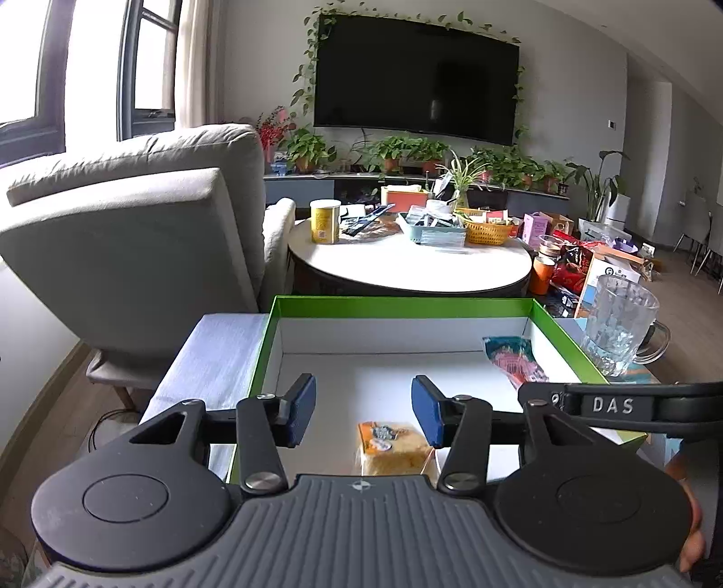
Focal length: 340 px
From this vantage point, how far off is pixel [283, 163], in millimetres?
Estimated at 2272 millimetres.
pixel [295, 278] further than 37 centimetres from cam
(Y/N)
Y
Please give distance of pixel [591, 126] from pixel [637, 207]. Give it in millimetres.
approx 1431 millimetres
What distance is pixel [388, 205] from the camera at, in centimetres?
The camera is 112.8 centimetres from pixel [388, 205].
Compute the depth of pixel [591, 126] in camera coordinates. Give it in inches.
About 92.3 inches from the camera.
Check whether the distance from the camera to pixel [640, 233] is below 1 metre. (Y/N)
N
